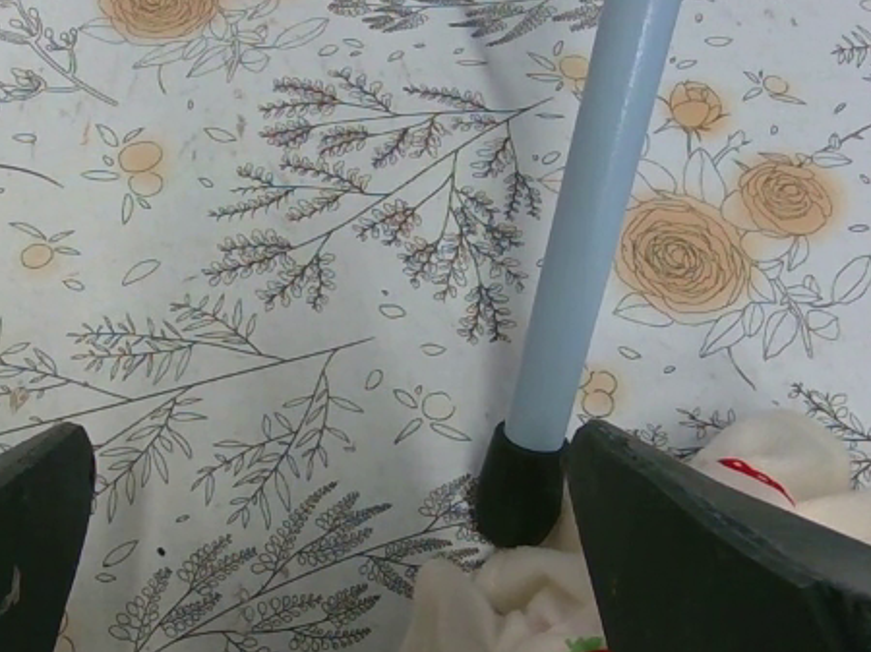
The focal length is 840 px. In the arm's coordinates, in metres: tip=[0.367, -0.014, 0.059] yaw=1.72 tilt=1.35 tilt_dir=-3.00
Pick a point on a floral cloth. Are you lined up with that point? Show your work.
Floral cloth: at (60, 144)
Where the gripper would land, going straight down: (325, 523)
Error right in the image ≈ -0.078 m
Error up in the image ≈ 0.111 m
Image right, in the arm's axes = (cos(yaw), sin(yaw)) = (cos(1.72), sin(1.72)) = (-0.149, 0.989)
Image up, in the arm's axes = (-sin(yaw), cos(yaw)) = (-0.989, -0.149)
Move = error right · image right + error up · image up = -0.078 · (-0.149, 0.989) + 0.111 · (-0.989, -0.149) = (-0.098, -0.094) m
New position = tip + move = (0.367, -0.014) + (-0.098, -0.094) = (0.269, -0.108) m
Length of the move = √((-0.098)² + (-0.094)²) = 0.136 m
Lined up (within 0.02 m)? 0.136 ≥ 0.02, so no
